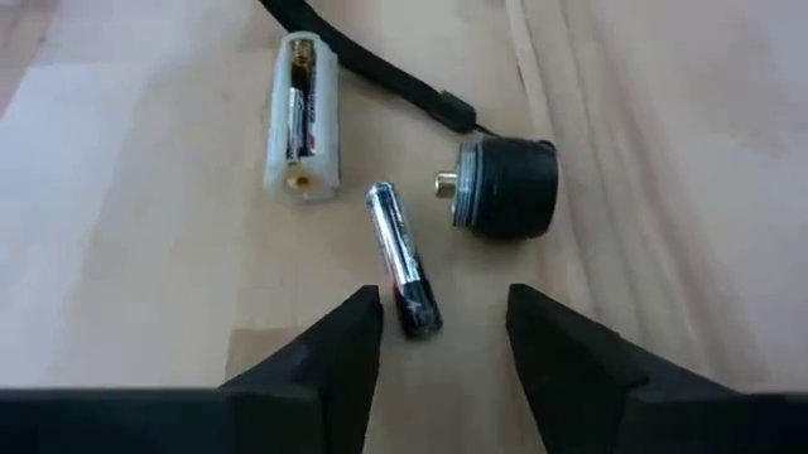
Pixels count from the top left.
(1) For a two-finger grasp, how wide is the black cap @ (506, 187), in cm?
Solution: 3.0 centimeters
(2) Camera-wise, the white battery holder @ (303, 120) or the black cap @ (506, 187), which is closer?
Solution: the black cap
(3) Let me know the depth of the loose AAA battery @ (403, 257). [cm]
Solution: 10.5 centimeters
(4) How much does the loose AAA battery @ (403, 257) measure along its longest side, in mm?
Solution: 43 millimeters
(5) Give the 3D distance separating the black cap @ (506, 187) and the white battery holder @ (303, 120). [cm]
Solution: 6.1 centimeters
